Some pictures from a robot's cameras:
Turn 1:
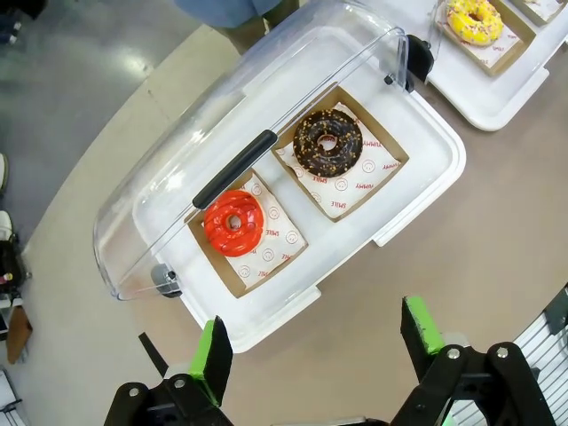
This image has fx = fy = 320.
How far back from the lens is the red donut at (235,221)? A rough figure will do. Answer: 45 cm
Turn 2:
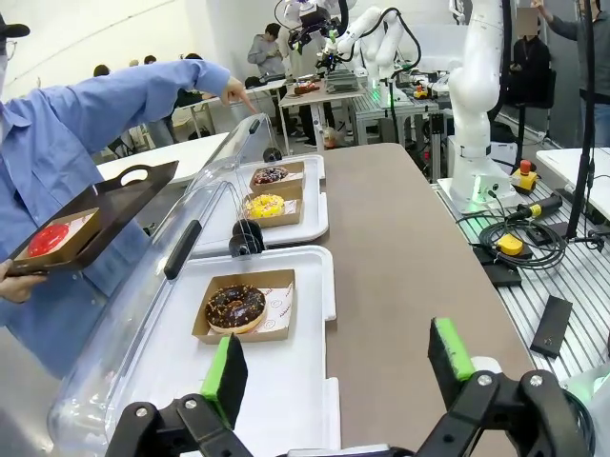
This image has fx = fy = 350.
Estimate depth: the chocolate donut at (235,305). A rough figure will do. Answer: 50 cm
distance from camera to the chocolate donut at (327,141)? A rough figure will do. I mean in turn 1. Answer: 41 cm
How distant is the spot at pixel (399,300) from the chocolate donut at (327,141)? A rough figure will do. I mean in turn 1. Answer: 24 cm
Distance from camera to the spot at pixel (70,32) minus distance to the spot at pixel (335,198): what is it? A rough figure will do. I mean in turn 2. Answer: 245 cm
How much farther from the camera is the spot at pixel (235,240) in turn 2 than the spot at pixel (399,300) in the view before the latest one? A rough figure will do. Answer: 18 cm
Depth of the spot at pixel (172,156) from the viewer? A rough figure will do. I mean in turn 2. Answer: 148 cm
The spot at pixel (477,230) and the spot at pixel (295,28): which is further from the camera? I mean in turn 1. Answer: the spot at pixel (477,230)
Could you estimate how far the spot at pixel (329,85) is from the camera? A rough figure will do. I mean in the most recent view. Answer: 228 cm
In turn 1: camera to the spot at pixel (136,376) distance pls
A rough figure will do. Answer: 155 cm
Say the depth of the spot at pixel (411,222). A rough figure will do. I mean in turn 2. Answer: 67 cm
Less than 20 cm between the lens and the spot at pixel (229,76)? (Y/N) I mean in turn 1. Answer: N
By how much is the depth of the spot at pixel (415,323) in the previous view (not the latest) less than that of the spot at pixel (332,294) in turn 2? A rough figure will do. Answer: 39 cm
